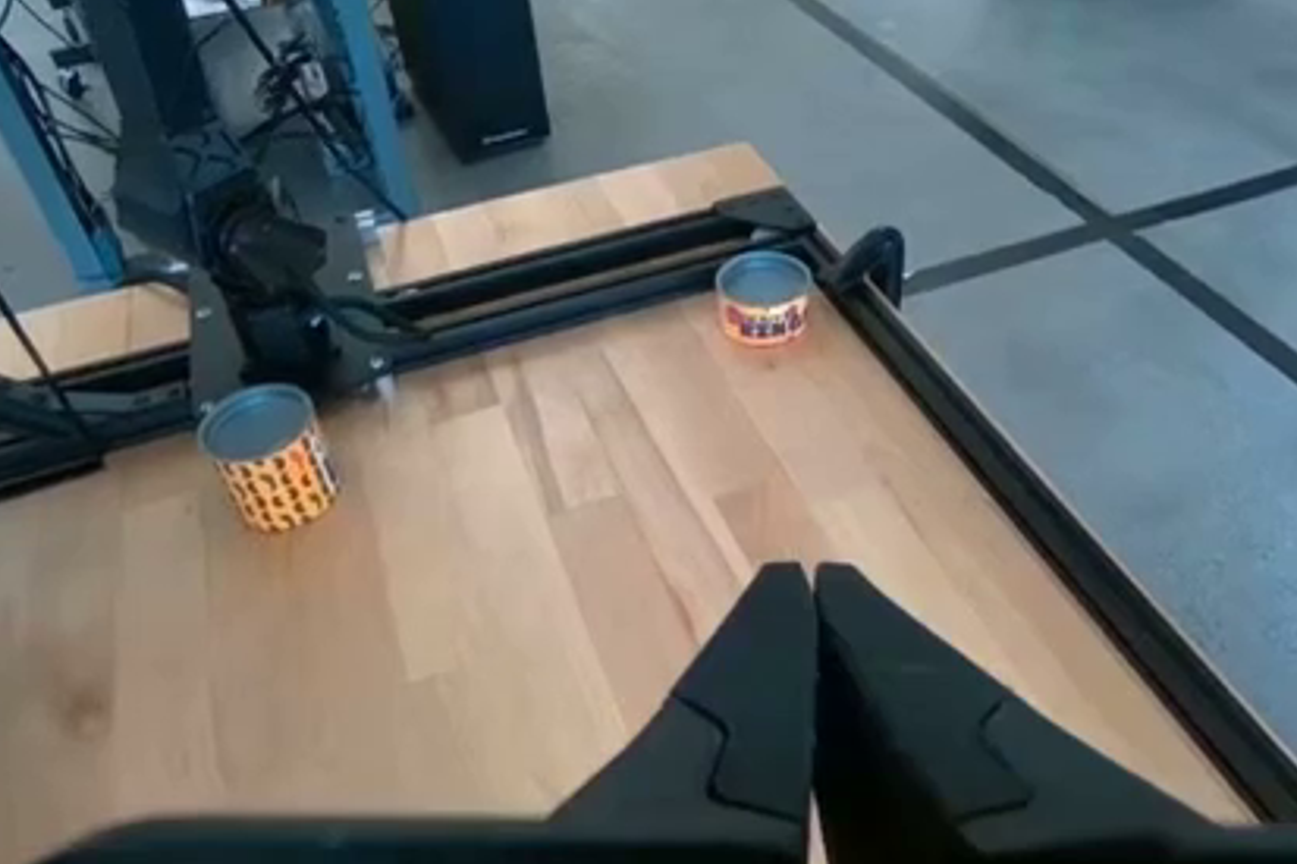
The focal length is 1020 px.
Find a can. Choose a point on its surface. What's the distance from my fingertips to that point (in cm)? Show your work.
Where the fingertips would meet: at (802, 621), depth ≈ 10.9 cm
Can: at (255, 432), depth ≈ 57.6 cm
Ahead = object depth - fingertip depth = 57.6 - 10.9 = 46.7 cm
Right of the fingertips ≈ -26.4 cm
Down from the fingertips ≈ -2.7 cm
Distance = √(ahead² + right² + down²) = √(46.7² + (-26.4)² + (-2.7)²) = 53.7 cm
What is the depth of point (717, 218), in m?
0.776
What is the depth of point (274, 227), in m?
0.598
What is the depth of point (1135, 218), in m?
2.342
